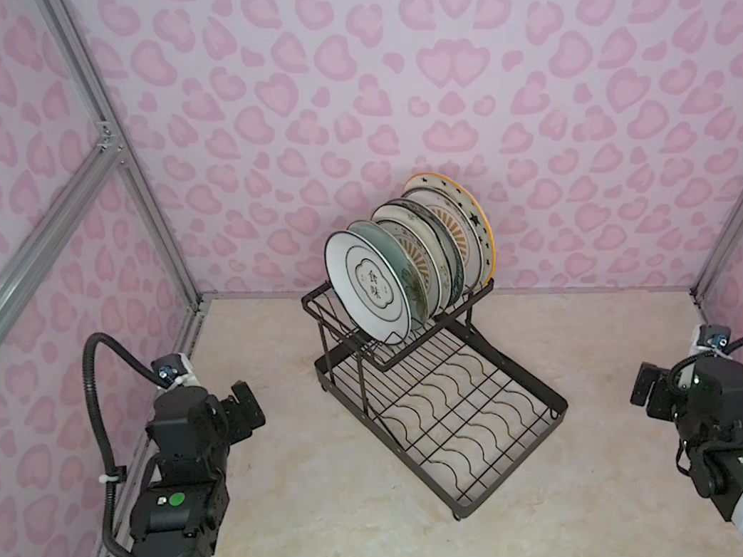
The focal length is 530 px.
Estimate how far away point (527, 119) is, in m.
0.962
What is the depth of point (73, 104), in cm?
86.5
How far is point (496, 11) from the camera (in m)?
0.838
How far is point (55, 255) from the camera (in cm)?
76.8
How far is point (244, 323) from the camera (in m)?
1.197
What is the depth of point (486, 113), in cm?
95.0
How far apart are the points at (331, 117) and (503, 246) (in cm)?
45.2
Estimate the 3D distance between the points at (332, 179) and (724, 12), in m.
0.707
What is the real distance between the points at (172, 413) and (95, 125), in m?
0.639
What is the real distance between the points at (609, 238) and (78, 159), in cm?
101.6
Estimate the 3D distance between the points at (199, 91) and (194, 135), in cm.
8.4
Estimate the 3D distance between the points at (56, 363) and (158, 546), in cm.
48.9
